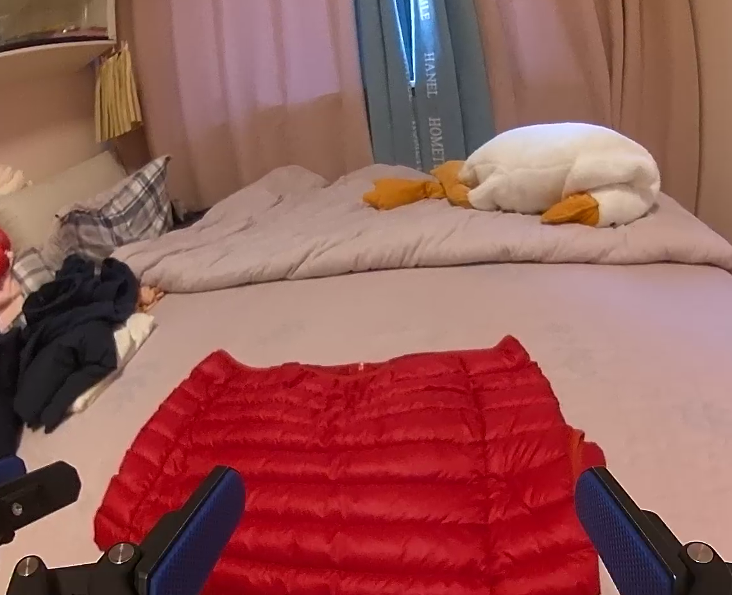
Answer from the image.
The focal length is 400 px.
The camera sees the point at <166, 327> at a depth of 0.793 metres.
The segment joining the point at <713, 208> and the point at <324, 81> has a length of 1.566 metres.
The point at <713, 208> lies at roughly 1.055 metres from the camera.
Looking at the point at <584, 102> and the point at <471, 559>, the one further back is the point at <584, 102>.
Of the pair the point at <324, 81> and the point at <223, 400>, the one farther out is the point at <324, 81>.
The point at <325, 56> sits 1.316 metres from the camera.
